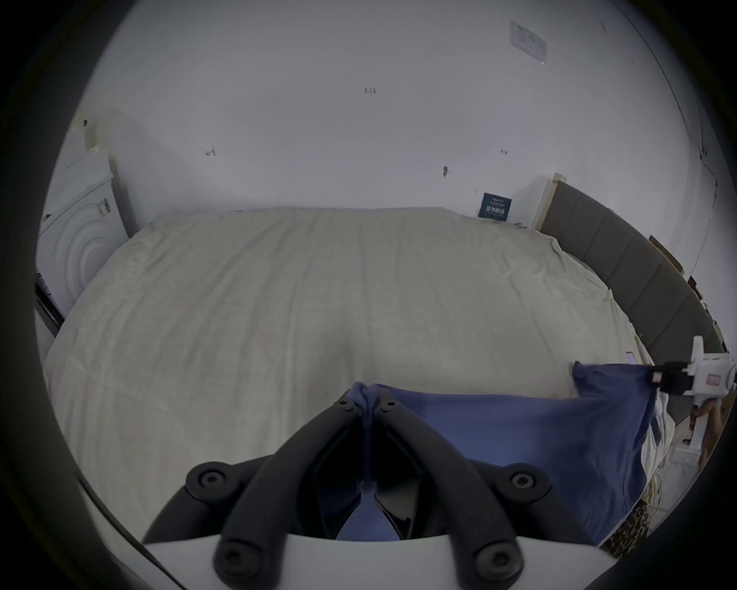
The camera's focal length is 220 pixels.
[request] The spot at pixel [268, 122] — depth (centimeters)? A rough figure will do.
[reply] 59
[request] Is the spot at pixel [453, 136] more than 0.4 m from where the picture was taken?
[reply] Yes
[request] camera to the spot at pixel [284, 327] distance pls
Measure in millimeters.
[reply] 350
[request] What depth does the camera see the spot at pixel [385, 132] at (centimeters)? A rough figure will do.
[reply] 67
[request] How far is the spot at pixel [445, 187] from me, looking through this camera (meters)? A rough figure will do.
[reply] 0.84
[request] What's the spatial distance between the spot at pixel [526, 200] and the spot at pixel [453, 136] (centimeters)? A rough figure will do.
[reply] 53
